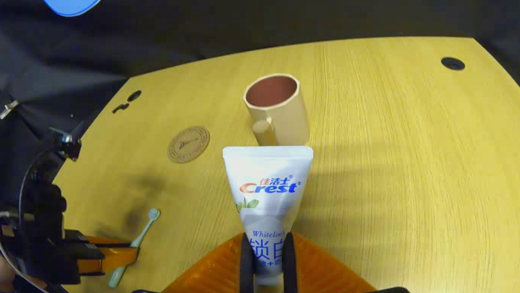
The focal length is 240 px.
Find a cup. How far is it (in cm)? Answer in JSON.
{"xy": [272, 96], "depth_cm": 36.7}
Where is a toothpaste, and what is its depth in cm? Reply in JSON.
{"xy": [265, 168], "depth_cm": 11.6}
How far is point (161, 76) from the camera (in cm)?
72.8
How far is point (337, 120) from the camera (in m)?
0.381
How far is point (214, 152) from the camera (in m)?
0.408
